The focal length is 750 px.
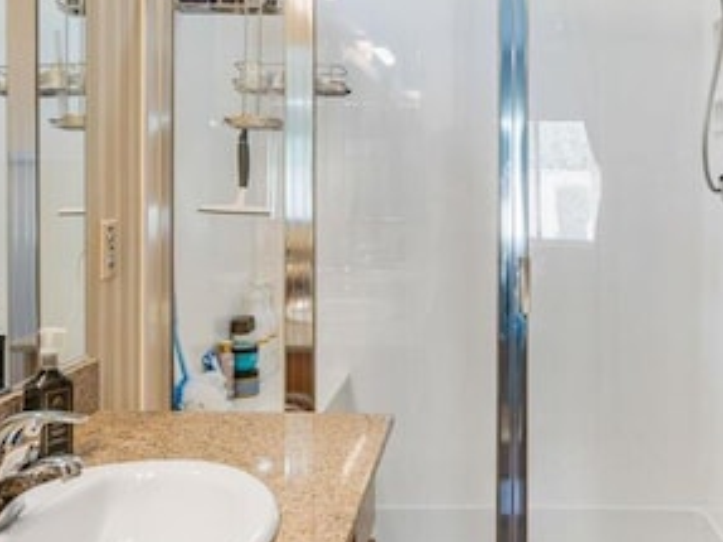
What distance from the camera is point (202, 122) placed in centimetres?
210

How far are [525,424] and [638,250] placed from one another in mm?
802

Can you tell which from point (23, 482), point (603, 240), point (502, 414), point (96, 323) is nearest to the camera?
point (23, 482)

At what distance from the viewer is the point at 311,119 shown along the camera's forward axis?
78.3 inches

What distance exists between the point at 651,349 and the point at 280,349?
50.6 inches

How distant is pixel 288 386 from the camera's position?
79.6 inches

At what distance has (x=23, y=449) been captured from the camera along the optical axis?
105 cm

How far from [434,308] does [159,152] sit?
1.10 meters

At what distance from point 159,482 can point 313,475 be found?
0.21 m

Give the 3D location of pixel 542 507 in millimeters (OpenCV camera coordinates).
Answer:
(615, 785, 2537)

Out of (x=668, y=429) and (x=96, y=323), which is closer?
(x=96, y=323)

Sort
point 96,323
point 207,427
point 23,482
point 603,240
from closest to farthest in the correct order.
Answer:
point 23,482 < point 207,427 < point 96,323 < point 603,240

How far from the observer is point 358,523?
3.88 feet

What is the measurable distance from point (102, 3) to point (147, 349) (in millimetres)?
814

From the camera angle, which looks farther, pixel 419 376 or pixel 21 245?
pixel 419 376

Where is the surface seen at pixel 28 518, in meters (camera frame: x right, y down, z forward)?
(-0.40, 0.30, 1.03)

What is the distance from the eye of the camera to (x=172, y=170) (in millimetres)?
2011

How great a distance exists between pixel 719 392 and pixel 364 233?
48.2 inches

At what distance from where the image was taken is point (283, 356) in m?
2.01

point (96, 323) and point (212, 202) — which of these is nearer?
point (96, 323)

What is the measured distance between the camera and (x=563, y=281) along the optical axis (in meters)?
2.54

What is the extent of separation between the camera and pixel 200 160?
2.08 metres

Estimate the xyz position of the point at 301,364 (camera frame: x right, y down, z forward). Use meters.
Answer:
(-0.14, 0.23, 2.01)
